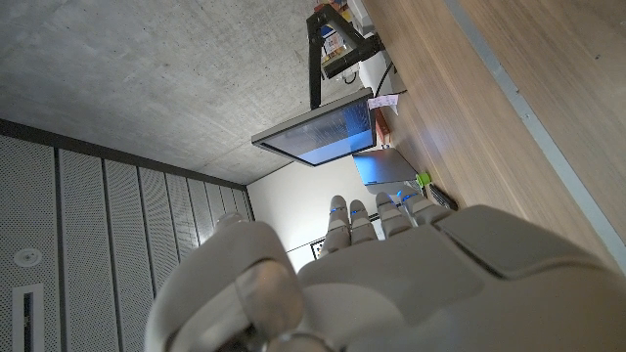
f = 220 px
[INFO] the spot at (191, 239) depth (from camera): 6 feet
[INFO] additional distance the spot at (73, 55) beyond the spot at (420, 117): 1 foot
[INFO] Euclidean distance the spot at (349, 163) to the spot at (420, 117): 6 feet
[INFO] estimated depth of the spot at (306, 57): 4 feet
[INFO] viewer distance to the spot at (83, 271): 4 feet
[INFO] distance camera to the spot at (349, 163): 8 feet
